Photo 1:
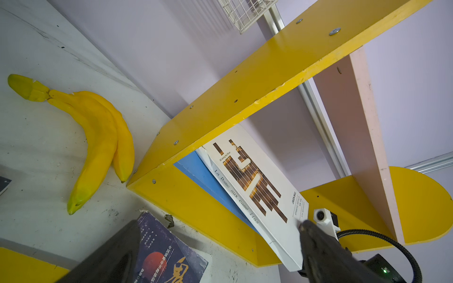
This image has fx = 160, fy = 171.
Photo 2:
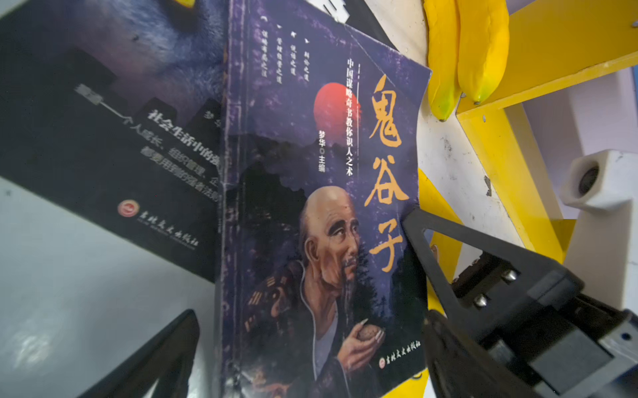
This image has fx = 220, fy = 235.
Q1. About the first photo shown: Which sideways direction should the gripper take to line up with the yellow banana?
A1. left

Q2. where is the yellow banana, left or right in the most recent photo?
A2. right

